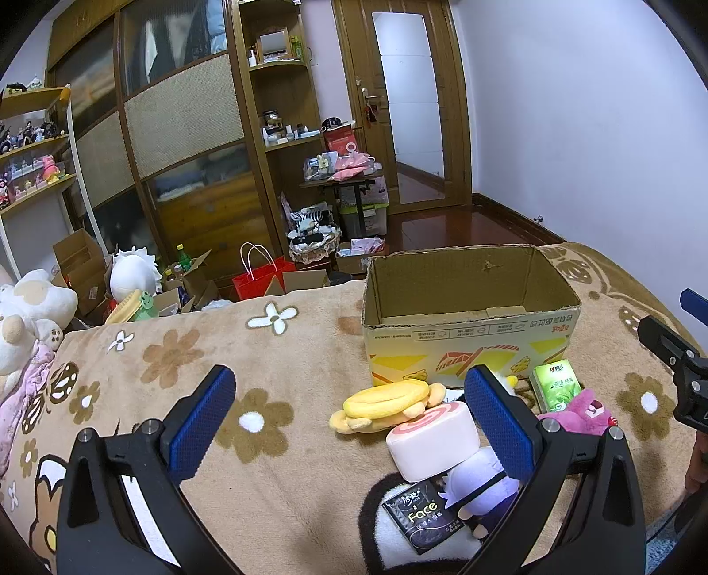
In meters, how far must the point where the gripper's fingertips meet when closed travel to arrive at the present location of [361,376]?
0.220

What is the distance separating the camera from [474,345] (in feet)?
0.816

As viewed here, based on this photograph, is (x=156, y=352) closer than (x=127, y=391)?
No

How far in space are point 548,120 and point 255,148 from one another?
158.3 centimetres

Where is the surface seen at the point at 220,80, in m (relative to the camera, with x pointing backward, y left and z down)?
(-0.894, 0.613, -0.982)

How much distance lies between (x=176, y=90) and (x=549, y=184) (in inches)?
82.01

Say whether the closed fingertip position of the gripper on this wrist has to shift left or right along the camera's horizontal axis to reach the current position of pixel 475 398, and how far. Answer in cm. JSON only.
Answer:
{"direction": "right", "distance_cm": 4.9}

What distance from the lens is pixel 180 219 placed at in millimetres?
1298

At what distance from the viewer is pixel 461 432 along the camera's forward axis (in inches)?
7.92

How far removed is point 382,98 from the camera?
5.129 feet

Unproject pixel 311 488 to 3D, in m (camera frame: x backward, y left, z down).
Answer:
(-0.219, 0.039, 0.201)

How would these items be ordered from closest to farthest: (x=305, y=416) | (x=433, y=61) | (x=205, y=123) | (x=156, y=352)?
(x=305, y=416) → (x=156, y=352) → (x=205, y=123) → (x=433, y=61)

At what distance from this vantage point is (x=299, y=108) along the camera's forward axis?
1249mm

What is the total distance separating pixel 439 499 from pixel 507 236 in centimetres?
178.5

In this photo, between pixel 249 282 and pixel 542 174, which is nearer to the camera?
pixel 249 282

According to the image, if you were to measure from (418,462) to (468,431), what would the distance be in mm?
52

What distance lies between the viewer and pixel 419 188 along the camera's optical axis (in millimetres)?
2027

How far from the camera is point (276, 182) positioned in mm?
1313

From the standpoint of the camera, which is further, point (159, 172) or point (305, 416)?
point (159, 172)

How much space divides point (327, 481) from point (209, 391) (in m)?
0.215

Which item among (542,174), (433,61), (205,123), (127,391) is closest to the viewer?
(127,391)

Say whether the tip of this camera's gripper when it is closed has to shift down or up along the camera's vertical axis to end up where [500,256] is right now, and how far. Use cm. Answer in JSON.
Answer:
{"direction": "up", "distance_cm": 8.0}

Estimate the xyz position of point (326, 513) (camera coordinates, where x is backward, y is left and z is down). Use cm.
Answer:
(-19.5, 2.3, 21.4)

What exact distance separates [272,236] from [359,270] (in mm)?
493

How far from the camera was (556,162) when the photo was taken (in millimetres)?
1075

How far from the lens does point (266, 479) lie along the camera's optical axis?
22.8cm

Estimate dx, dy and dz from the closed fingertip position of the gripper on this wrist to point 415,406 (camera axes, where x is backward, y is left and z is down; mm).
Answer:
(-97, -59, 72)
